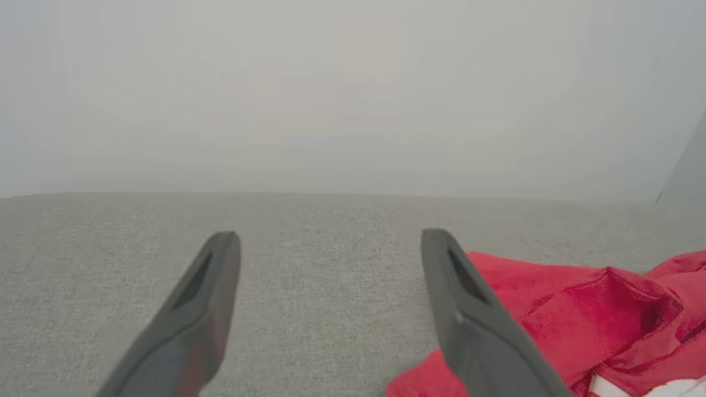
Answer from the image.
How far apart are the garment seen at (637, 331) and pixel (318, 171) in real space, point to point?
about 43.2 centimetres
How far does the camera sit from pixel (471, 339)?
about 8.1 centimetres
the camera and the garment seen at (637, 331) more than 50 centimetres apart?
no
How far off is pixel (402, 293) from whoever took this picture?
about 33.7 centimetres
